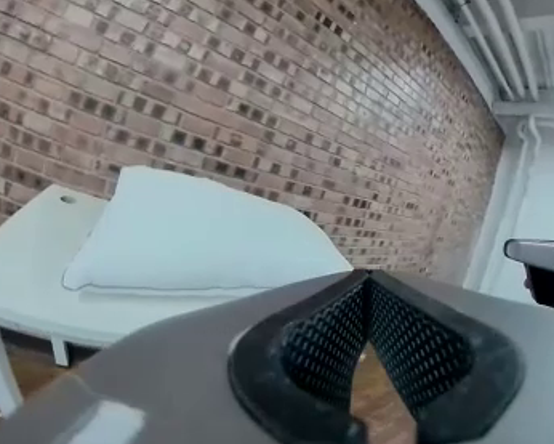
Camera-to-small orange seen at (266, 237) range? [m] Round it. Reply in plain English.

This image doesn't seem to have a small orange in it.

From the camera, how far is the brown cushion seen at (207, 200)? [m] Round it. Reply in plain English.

I don't see a brown cushion.

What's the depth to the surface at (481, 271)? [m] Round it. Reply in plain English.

Close to 2.5 m.

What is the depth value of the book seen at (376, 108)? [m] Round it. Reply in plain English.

I can't answer that: there isn't a book in the photo.

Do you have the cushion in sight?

Yes

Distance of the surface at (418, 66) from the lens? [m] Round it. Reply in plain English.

It's roughly 1.1 m from the lens.

